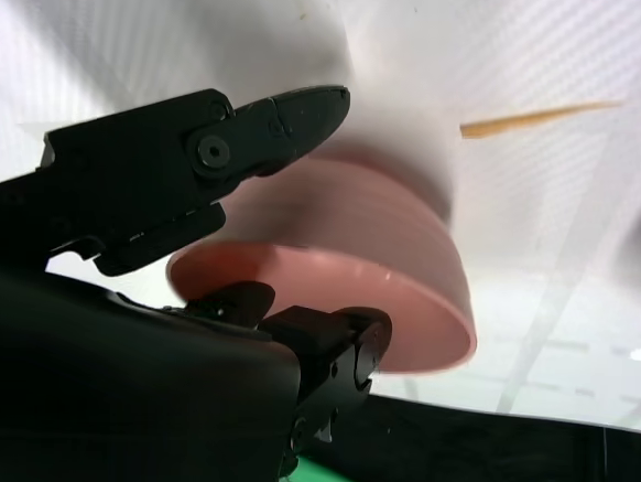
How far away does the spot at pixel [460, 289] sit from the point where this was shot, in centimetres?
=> 14.8
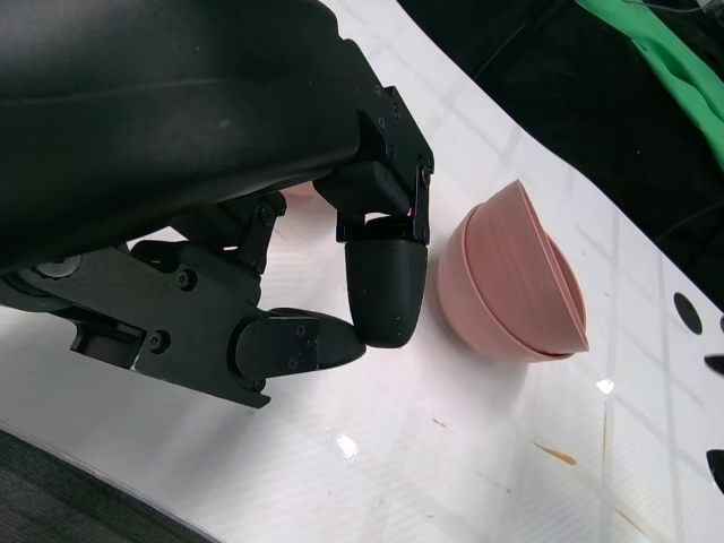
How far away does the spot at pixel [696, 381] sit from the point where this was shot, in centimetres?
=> 50.7
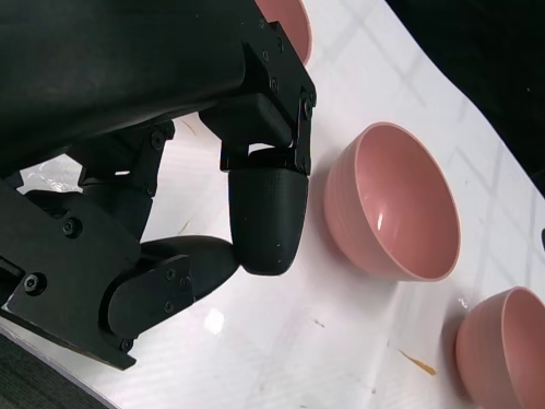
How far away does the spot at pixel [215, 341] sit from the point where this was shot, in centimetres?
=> 24.3
